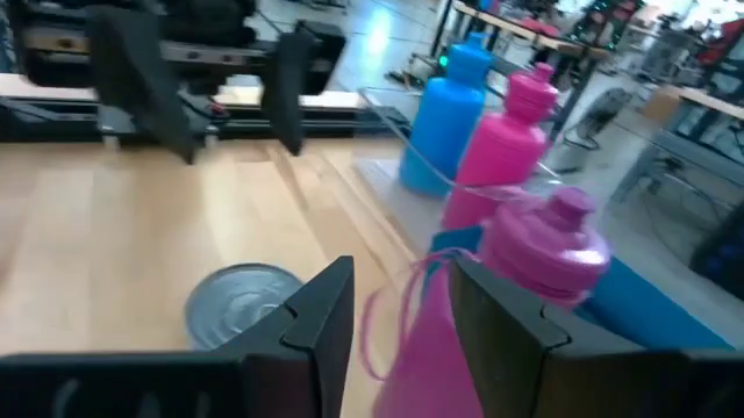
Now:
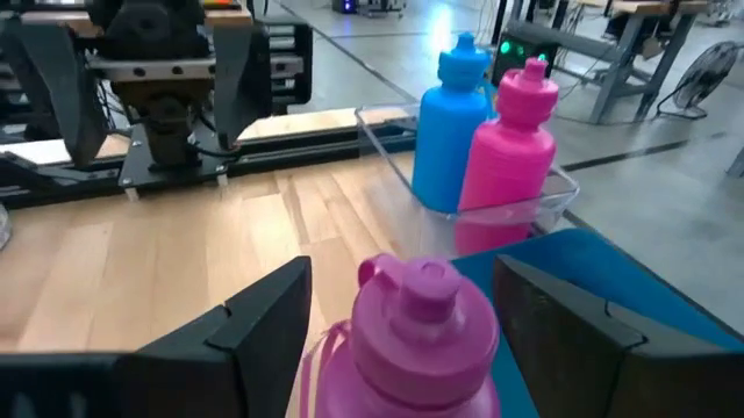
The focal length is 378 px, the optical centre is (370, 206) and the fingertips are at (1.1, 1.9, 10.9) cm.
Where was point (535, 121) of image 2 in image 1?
[537, 116]
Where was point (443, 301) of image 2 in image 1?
[581, 212]
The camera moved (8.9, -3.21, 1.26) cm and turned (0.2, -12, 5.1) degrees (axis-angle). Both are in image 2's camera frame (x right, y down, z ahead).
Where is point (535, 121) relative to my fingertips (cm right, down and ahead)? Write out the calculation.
Same point in image 1: (537, 116)
Lens distortion: small
With the camera's turn undone = (537, 116) rotated by (-0.2, 12, -5.1) degrees = (632, 86)
Shift in x = 632 - 535 = 97 px
Pixels from centre = 632 - 370 = 262 px
Depth = (focal length * move right - pixels from centre * move ahead) / shift = (378 * 8.9 - 262 * 1.26) / 97 = (3364.2 - 330.12) / 97 = 3034.08 / 97 = 31.3 cm
Right of the camera = (x - centre x) * depth / focal length = (535 - 370) * 31.3 / 378 = 13.7 cm
Down from the camera = (y - centre y) * depth / focal length = (121 - 206) * 31.3 / 378 = -7.0 cm
Offset = (right, down, depth) - fingertips = (13.7, -7.0, 31.3) - (1.1, 1.9, 10.9) = (12.6, -8.9, 20.4) cm
Between the fingers? no
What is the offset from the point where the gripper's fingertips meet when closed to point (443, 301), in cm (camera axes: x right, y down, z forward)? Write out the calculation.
Same point in image 1: (581, 212)
Lens distortion: small
With the camera's turn undone = (581, 212) rotated by (-0.2, 12, -5.1) degrees = (700, 189)
Shift in x = 700 - 443 = 257 px
Pixels from centre = 700 - 370 = 330 px
Depth = (focal length * move right - pixels from centre * move ahead) / shift = (378 * 8.9 - 330 * 1.26) / 257 = (3364.2 - 415.8) / 257 = 2948.4 / 257 = 11.5 cm
Right of the camera = (x - centre x) * depth / focal length = (443 - 370) * 11.5 / 378 = 2.2 cm
Down from the camera = (y - centre y) * depth / focal length = (301 - 206) * 11.5 / 378 = 2.9 cm
Offset = (right, down, depth) - fingertips = (2.2, 2.9, 11.5) - (1.1, 1.9, 10.9) = (1.1, 1.0, 0.6) cm
Between the fingers? maybe
